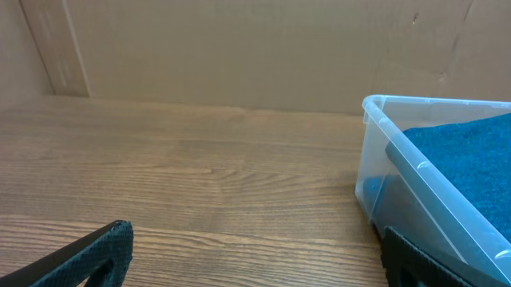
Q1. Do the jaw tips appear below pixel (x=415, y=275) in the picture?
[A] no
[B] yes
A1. A

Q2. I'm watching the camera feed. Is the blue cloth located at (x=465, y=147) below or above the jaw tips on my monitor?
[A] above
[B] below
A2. A

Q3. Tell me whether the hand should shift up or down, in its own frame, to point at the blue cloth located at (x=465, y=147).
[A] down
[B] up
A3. A

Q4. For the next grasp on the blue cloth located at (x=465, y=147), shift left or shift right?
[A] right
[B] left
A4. A

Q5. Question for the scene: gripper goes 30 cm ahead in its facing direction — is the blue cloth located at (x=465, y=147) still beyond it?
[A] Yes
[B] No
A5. B

